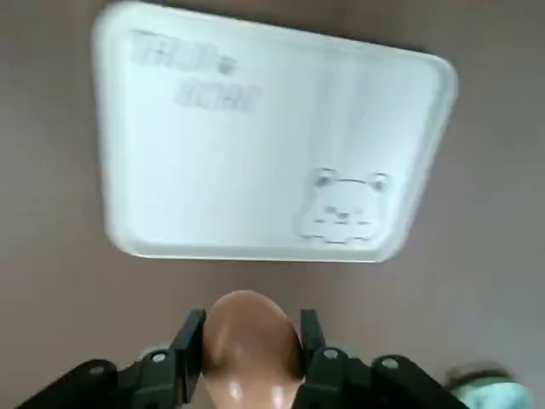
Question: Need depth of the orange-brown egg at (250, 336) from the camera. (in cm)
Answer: 13.2 centimeters

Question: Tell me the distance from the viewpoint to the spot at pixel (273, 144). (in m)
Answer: 0.313 meters

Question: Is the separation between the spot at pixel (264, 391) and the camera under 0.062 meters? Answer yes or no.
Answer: no

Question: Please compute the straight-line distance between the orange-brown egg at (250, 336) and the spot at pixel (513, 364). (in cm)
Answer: 61.5 centimeters

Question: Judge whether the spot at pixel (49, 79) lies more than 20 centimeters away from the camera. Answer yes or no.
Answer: yes

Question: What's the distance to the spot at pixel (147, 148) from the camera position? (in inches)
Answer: 11.6 inches

